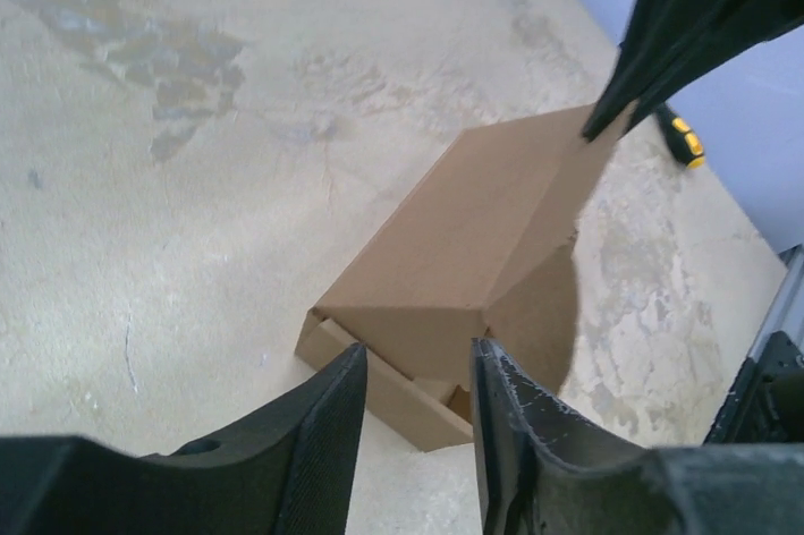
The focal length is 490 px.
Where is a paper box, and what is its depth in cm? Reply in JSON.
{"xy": [462, 274], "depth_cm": 19.2}
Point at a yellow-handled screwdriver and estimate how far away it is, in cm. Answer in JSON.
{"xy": [685, 146], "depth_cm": 56.3}
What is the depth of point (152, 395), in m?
0.218
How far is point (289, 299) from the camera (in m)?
0.269
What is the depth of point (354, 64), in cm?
37.5
